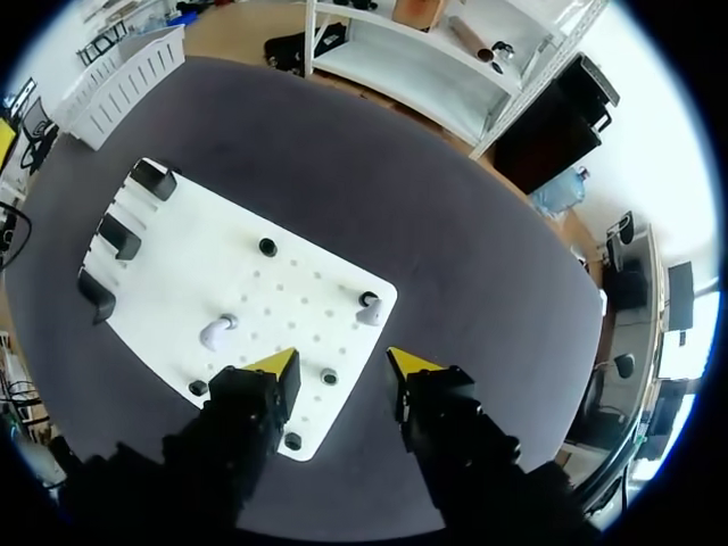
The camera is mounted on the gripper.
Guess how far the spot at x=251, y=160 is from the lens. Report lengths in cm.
From where the picture was taken, the spot at x=251, y=160 is about 19 cm away.
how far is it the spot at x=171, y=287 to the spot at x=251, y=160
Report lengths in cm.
The spot at x=251, y=160 lies at a distance from the spot at x=171, y=287 of about 13 cm.
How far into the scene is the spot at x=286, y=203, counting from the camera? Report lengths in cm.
The depth at the spot at x=286, y=203 is 19 cm.
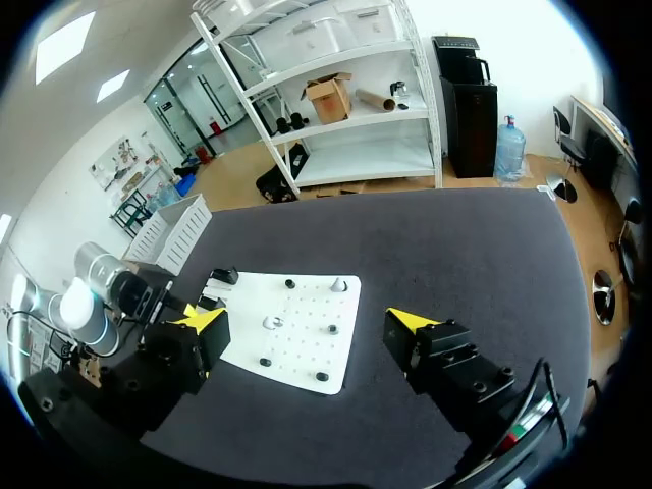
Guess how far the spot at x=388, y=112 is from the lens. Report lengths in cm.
From where the picture was taken, the spot at x=388, y=112 is about 104 cm away.
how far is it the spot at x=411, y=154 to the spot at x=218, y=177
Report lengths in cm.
The spot at x=218, y=177 lies at a distance from the spot at x=411, y=154 of about 280 cm.
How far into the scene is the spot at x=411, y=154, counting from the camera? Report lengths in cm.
The depth at the spot at x=411, y=154 is 143 cm.
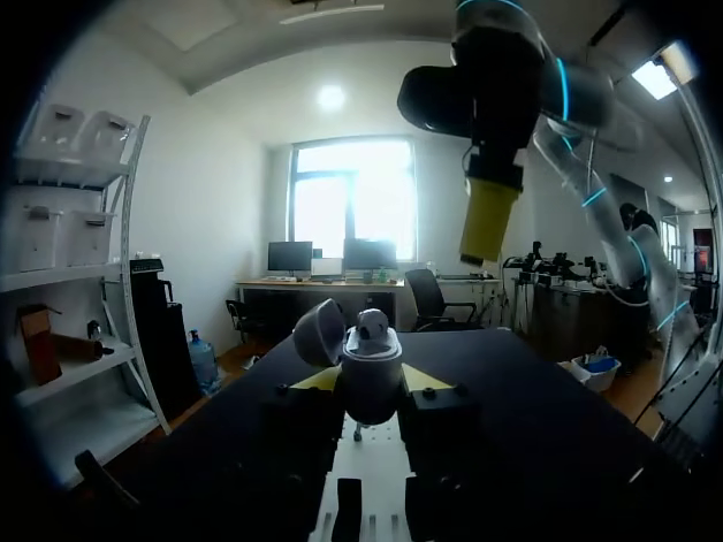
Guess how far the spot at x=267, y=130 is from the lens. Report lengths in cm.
From where the picture was taken, the spot at x=267, y=130 is about 229 cm away.
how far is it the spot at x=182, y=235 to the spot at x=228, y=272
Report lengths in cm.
The spot at x=228, y=272 lies at a distance from the spot at x=182, y=235 of about 70 cm.
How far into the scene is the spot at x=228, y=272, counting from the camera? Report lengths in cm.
The depth at the spot at x=228, y=272 is 221 cm.
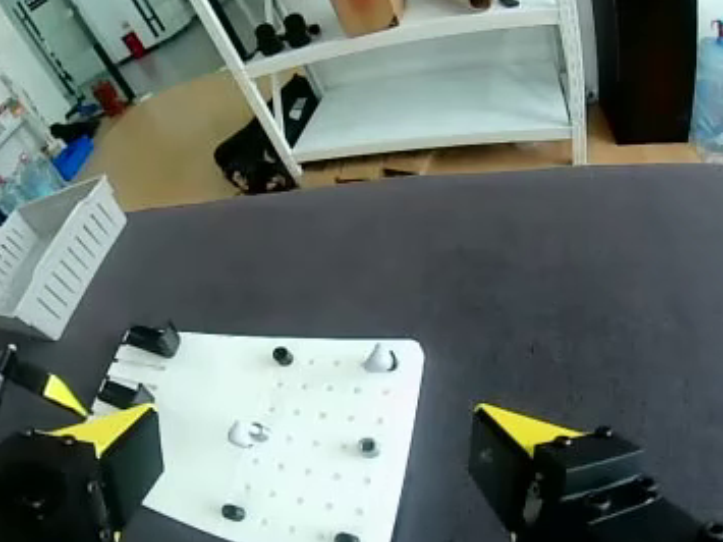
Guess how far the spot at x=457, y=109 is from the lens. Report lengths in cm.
From where the picture was taken, the spot at x=457, y=109 is about 154 cm away.
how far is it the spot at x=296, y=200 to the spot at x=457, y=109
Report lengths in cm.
The spot at x=457, y=109 lies at a distance from the spot at x=296, y=200 of about 129 cm.
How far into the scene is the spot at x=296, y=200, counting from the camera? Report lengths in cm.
The depth at the spot at x=296, y=200 is 45 cm.
